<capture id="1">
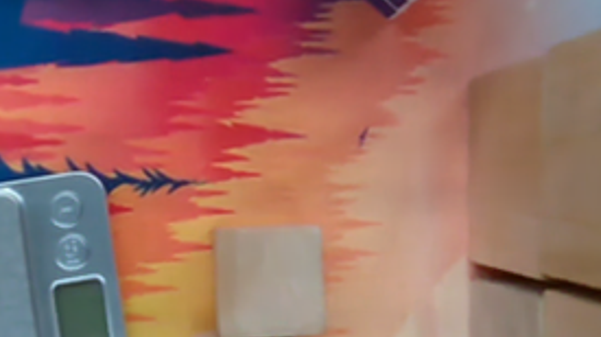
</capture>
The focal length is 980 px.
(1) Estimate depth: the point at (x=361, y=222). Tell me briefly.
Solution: Roughly 31.2 cm.
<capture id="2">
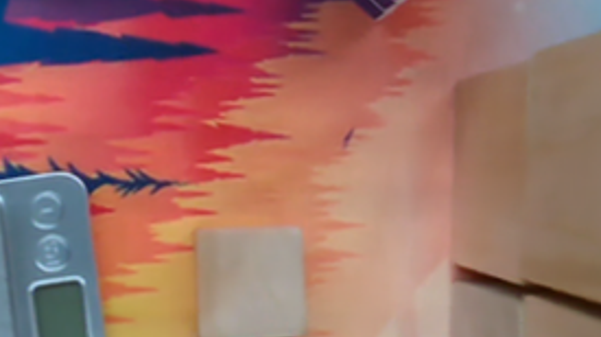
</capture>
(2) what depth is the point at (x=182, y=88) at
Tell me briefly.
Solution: Somewhere near 30.3 cm.
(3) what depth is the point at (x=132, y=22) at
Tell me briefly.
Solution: Maybe 30.1 cm.
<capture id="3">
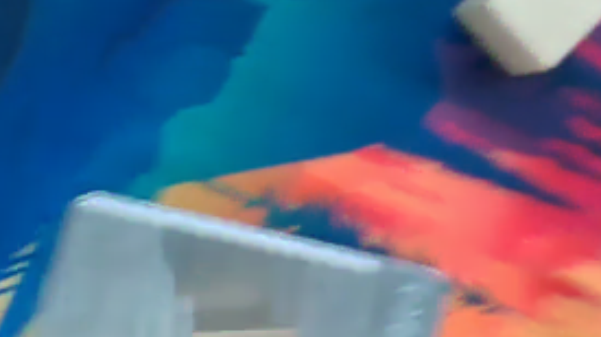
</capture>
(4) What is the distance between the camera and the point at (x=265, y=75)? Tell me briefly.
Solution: Roughly 32.5 cm from the viewpoint.
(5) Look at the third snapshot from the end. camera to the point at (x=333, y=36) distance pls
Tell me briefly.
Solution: I'd say 31.2 cm.
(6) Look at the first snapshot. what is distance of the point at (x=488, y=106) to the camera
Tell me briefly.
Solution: Looks like 29.9 cm.
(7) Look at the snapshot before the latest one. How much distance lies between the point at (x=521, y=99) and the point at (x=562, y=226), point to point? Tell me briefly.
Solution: Approximately 4.4 cm.
